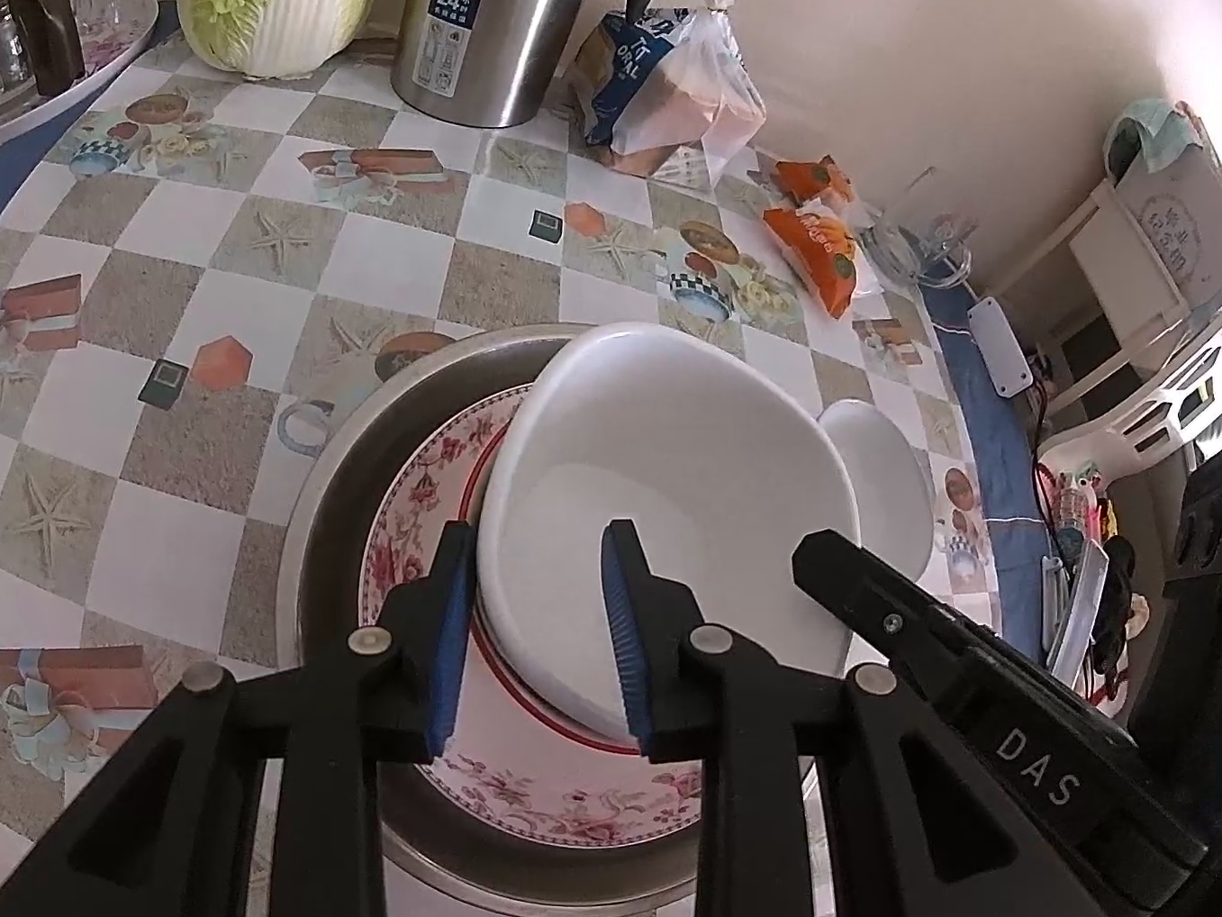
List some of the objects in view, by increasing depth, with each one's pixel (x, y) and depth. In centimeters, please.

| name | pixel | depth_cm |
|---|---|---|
| pink floral plate | [520, 767] | 16.5 |
| orange snack packet | [820, 249] | 38.9 |
| orange snack packet | [804, 182] | 45.6 |
| white power bank | [1010, 374] | 46.6 |

